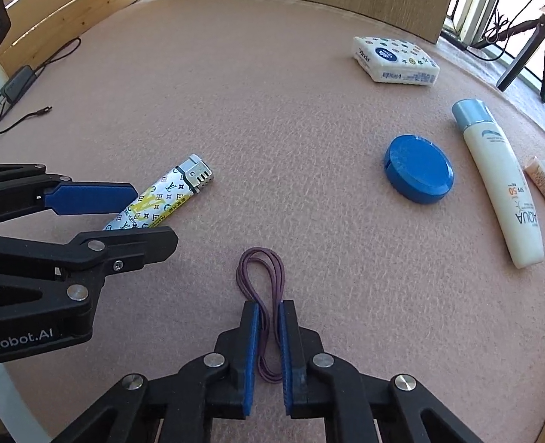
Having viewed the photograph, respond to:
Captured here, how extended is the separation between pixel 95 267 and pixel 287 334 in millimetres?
76

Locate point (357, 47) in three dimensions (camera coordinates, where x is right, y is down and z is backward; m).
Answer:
(0.082, -0.169, -0.205)

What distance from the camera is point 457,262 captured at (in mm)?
134

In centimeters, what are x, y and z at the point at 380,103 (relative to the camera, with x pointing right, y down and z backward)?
(9.0, -10.0, -19.3)

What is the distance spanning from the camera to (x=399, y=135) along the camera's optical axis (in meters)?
0.177

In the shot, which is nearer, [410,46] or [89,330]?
[89,330]

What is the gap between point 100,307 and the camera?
0.126 metres

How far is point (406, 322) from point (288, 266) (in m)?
0.072

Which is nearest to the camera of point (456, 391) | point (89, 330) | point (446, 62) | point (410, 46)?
point (89, 330)

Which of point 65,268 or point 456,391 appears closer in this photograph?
point 65,268

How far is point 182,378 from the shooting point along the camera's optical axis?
2.55 inches

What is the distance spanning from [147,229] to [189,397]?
0.268 ft

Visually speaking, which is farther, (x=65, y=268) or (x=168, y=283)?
(x=168, y=283)

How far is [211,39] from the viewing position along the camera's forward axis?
0.250 meters

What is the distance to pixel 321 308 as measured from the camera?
0.127 metres

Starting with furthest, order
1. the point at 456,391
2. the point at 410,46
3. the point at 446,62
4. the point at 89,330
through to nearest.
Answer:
the point at 446,62
the point at 410,46
the point at 456,391
the point at 89,330

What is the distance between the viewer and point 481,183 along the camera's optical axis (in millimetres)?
160

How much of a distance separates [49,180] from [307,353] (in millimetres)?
152

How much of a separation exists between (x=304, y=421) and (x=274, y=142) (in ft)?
0.548

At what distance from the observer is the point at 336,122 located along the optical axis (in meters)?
0.182

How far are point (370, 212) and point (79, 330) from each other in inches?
6.01

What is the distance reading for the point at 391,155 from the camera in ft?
0.501

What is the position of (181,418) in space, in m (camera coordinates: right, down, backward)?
(-0.023, 0.048, -0.049)
